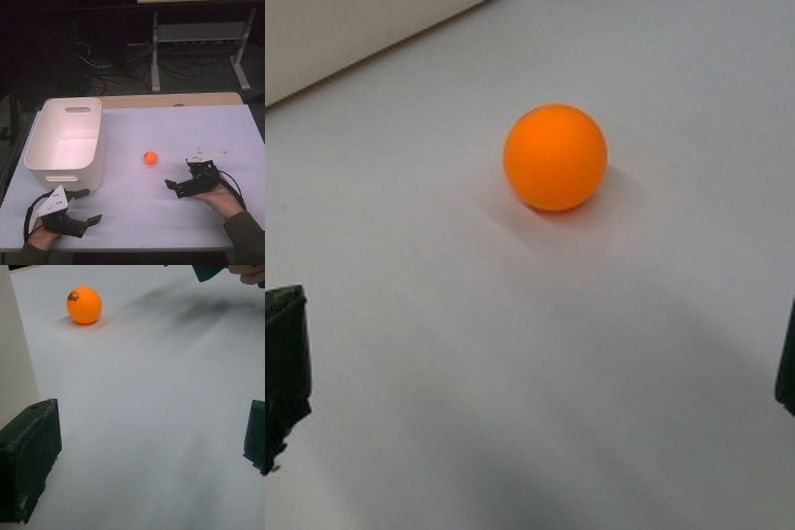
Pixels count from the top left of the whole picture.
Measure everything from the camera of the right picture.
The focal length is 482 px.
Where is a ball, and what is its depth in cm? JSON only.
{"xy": [555, 157], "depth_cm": 17.3}
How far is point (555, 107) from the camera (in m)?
0.18
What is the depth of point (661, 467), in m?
0.13
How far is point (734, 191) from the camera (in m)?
0.20
